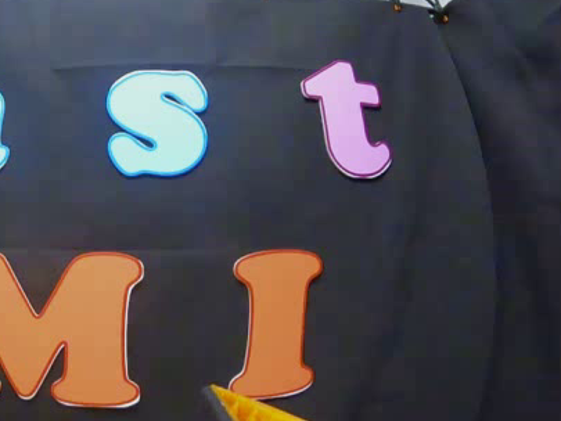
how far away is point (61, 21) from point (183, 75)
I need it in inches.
approx 11.2 inches
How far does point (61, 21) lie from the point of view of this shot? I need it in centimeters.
About 75.7 centimeters.
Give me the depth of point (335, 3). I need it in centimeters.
Looks like 97.8 centimeters.
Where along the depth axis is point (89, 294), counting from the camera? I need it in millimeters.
Depth: 640 millimeters.
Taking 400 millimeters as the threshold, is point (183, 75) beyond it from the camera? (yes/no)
yes
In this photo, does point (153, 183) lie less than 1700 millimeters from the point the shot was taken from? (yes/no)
yes
